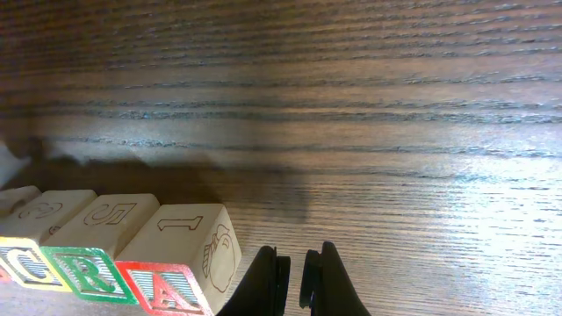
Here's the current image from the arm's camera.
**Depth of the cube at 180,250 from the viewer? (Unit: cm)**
Depth: 9.3 centimeters.

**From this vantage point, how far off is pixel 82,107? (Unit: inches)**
Pixel 82,107 sits about 4.1 inches away.

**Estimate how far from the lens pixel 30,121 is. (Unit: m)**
Looks like 0.114 meters.

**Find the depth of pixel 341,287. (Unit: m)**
Somewhere near 0.064 meters.

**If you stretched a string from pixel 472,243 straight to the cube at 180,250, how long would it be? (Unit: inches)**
Roughly 3.9 inches.

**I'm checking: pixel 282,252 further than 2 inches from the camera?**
Yes

